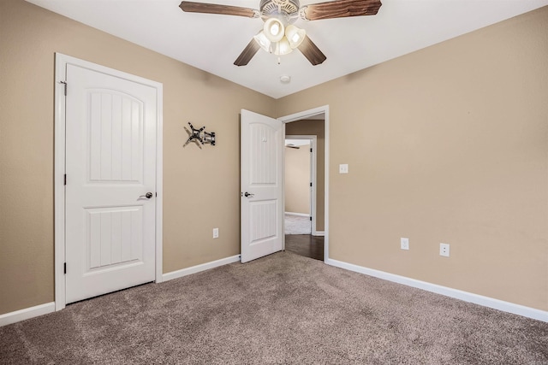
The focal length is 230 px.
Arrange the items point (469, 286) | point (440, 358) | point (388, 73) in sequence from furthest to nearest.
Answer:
point (388, 73), point (469, 286), point (440, 358)

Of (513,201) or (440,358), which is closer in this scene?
(440,358)

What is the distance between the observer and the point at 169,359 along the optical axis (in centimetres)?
137

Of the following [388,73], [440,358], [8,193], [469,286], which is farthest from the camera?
[388,73]

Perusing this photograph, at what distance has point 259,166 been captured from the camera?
10.8ft

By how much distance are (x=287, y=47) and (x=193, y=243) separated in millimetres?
2239

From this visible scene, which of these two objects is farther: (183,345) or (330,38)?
(330,38)

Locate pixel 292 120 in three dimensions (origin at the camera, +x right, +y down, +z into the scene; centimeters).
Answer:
(28, -95, 357)

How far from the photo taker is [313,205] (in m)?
4.94

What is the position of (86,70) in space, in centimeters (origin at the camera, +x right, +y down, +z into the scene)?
(-163, -98, 204)

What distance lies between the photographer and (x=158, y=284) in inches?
95.0

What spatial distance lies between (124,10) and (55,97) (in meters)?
0.89

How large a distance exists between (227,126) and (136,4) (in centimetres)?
149

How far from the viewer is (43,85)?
72.9 inches

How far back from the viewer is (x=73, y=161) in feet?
6.48

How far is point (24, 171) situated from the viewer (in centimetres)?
177

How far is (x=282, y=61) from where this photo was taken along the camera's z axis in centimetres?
259

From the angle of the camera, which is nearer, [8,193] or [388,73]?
[8,193]

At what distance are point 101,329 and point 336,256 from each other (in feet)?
7.87

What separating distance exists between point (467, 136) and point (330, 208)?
5.10 ft

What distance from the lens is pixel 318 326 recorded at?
5.57ft

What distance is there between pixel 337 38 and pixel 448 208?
189 centimetres

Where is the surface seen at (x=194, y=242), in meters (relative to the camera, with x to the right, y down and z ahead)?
(-0.93, 0.70, 2.74)
